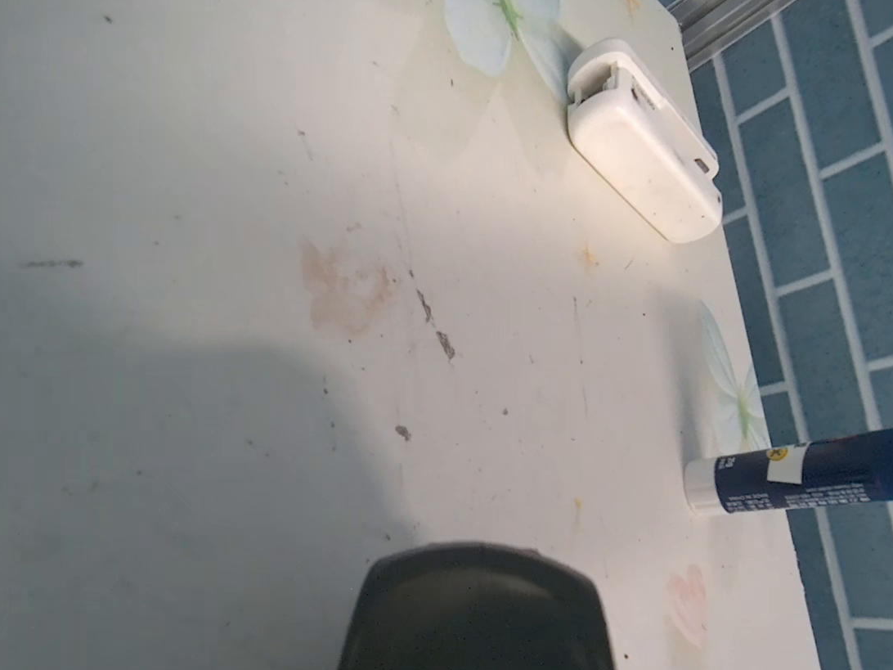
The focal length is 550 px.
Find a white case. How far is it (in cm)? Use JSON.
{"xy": [631, 133], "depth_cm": 23.8}
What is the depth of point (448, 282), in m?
0.175
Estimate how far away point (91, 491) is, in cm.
10.0
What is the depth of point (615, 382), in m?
0.235
